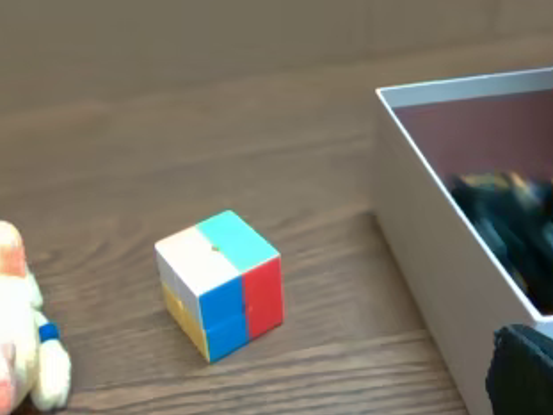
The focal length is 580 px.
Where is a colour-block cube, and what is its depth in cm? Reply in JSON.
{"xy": [219, 262], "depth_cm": 29.1}
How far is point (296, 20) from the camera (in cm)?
59.9
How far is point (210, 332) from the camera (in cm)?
28.7
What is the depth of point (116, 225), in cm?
41.0
